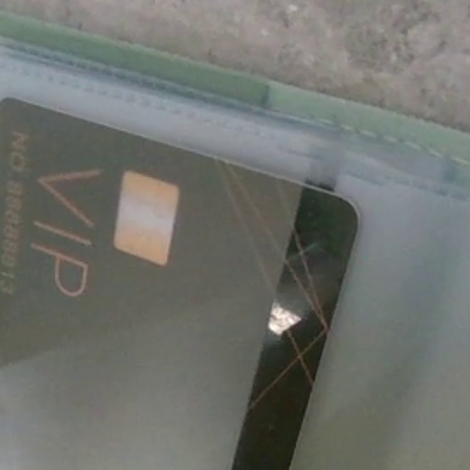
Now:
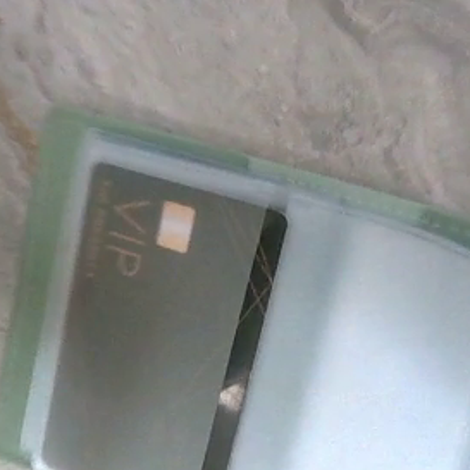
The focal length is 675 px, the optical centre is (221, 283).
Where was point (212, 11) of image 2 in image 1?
out of view
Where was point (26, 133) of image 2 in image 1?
out of view
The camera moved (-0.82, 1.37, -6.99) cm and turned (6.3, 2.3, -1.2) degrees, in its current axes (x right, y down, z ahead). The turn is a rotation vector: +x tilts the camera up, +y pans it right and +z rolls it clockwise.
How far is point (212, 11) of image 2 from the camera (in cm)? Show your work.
In image 1: out of view, so can't triangulate
Depth ≈ 16.6 cm
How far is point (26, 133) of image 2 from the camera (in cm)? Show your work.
In image 1: out of view, so can't triangulate
Depth ≈ 19.3 cm
